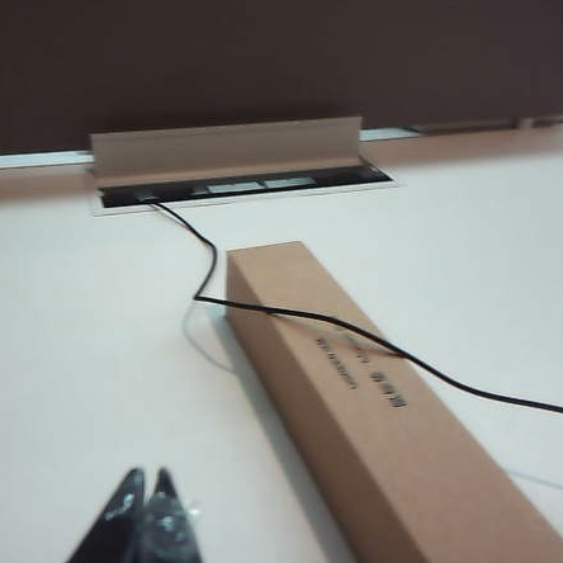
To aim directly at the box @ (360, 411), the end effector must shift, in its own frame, down.
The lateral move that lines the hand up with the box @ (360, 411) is 9.3 centimetres right.
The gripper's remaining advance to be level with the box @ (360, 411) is 17.5 centimetres.
